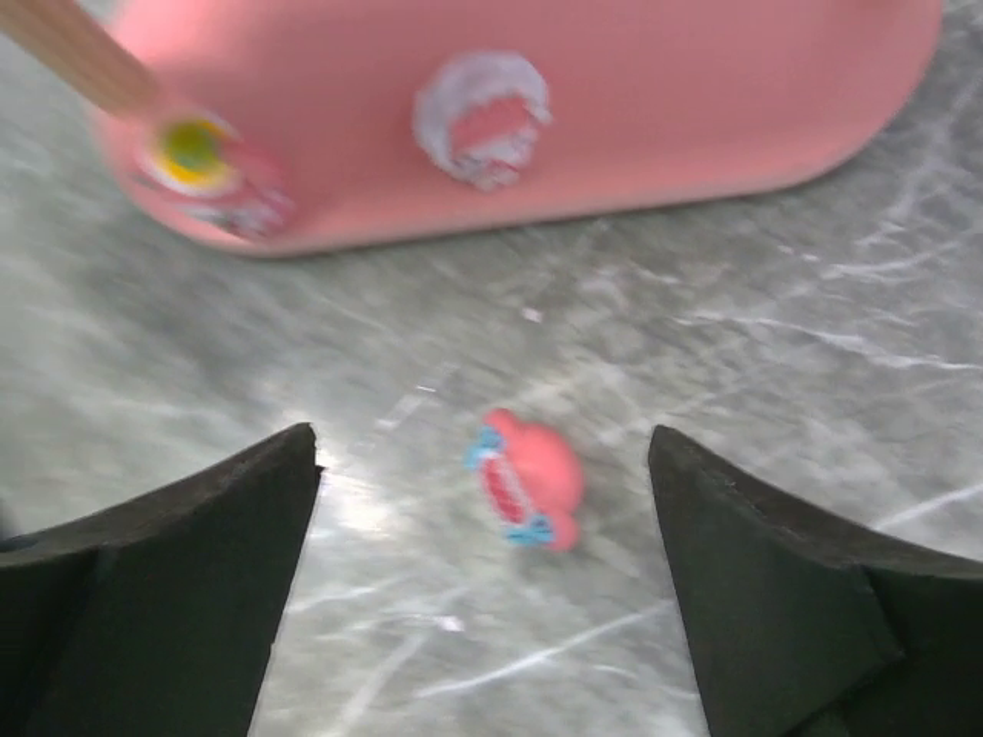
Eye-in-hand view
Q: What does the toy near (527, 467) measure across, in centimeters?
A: 4cm
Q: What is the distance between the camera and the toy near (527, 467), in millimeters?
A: 218mm
